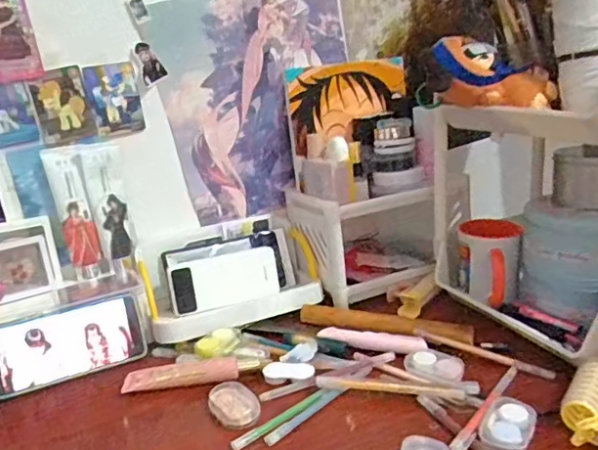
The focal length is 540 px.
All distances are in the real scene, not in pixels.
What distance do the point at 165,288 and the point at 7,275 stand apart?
0.194 meters

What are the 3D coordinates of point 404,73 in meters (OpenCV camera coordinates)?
(0.161, -0.231, 0.833)

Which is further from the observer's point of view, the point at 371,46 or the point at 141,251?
the point at 371,46

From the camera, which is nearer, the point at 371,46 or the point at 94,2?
the point at 94,2

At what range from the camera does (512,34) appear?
0.613 m

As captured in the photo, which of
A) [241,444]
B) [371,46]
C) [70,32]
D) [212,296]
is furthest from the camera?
[371,46]

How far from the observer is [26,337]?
606mm

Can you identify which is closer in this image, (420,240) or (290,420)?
(290,420)

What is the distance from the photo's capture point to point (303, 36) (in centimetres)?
77.5

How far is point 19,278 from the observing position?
66.2cm

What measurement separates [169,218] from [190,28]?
253 mm

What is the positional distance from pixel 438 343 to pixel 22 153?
54.1cm

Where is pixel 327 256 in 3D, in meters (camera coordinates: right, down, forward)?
(0.039, 0.042, 0.727)

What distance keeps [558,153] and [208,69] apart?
1.484 feet

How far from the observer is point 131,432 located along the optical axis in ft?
1.872

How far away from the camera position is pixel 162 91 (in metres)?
0.709

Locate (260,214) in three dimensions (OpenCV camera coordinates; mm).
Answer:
(-57, -15, 808)

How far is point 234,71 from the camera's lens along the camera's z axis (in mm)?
740

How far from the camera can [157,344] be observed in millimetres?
666

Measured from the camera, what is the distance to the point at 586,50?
0.547m

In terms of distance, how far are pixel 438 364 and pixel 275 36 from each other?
48.2 centimetres

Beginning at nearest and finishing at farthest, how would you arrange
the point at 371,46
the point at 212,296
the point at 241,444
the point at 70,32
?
the point at 241,444
the point at 70,32
the point at 212,296
the point at 371,46

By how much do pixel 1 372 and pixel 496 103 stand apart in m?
0.602
